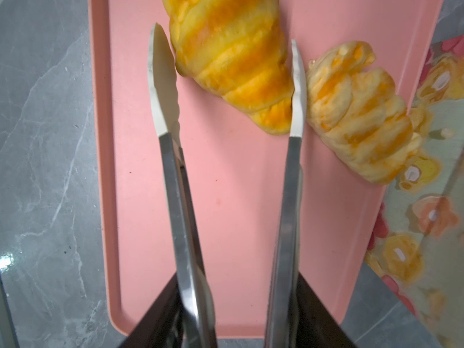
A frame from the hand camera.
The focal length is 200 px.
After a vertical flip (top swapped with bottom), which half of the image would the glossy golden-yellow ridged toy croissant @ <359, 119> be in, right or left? right
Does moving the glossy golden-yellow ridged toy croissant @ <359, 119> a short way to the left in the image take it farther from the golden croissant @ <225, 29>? no
